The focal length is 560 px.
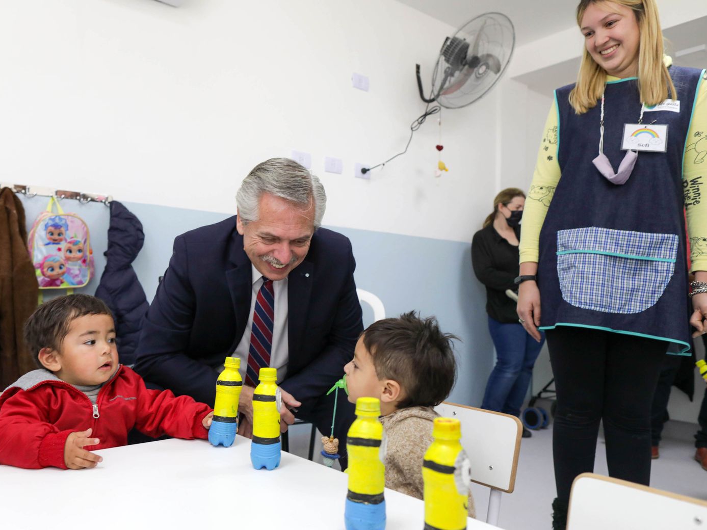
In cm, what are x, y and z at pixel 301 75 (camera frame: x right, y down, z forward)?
(-28, -104, 307)

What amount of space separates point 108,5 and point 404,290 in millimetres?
2183

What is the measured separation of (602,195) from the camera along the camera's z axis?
1316mm

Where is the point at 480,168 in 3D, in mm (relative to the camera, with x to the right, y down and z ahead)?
(929, -703, 4092)

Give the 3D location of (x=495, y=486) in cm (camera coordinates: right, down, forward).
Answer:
(28, 44, 111)

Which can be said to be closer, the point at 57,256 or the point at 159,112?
the point at 57,256

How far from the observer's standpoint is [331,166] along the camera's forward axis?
10.4ft

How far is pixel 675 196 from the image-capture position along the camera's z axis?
127cm

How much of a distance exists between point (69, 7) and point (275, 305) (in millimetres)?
1706

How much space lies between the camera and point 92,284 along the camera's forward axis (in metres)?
2.38

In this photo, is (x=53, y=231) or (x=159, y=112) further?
(x=159, y=112)

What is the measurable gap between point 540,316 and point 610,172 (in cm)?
39

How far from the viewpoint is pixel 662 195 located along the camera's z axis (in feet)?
4.14

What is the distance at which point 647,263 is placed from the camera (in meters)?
1.26

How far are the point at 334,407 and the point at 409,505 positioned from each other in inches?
27.3

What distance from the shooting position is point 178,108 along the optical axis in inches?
103

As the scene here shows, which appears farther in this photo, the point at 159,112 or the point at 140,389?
the point at 159,112

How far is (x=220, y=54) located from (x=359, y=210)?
1143 millimetres

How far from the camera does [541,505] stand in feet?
7.42

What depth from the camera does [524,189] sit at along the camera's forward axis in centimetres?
448

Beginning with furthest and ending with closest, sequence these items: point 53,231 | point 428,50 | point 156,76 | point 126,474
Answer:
point 428,50, point 156,76, point 53,231, point 126,474

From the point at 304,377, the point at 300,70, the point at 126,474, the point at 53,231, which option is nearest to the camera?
the point at 126,474

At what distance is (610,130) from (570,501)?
918mm
